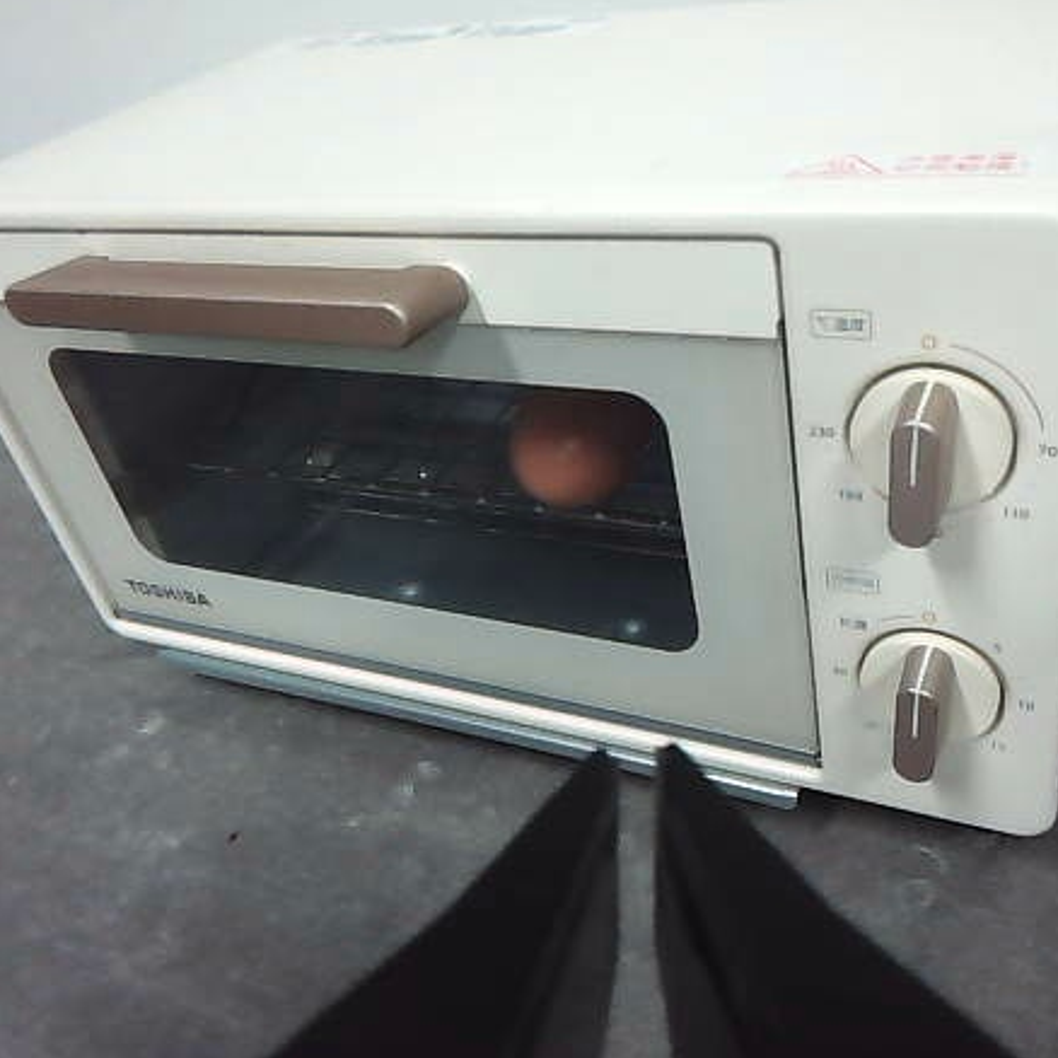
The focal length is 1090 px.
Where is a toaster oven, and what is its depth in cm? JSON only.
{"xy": [566, 160], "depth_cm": 27.5}
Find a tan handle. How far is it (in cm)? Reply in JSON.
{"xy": [228, 303], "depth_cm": 26.8}
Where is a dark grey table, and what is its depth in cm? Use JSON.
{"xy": [59, 911], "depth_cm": 36.4}
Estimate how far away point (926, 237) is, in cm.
21.7
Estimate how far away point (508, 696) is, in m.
0.370
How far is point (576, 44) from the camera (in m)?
0.392
